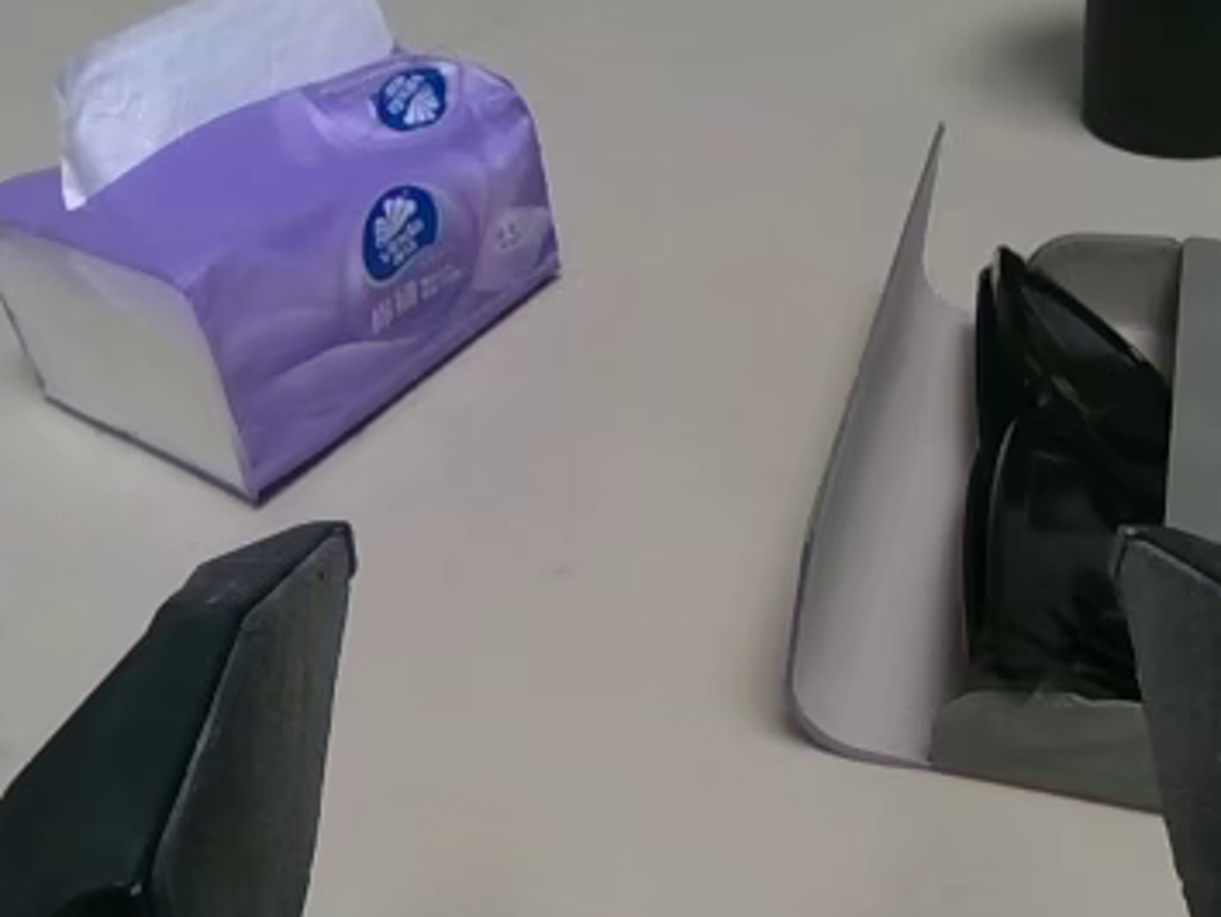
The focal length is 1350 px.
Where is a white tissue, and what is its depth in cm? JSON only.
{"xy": [298, 22], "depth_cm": 34.5}
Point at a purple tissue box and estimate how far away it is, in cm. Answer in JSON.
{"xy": [243, 298], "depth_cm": 29.9}
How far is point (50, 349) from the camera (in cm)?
34.7
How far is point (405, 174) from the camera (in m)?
0.328
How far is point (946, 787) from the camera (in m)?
0.242
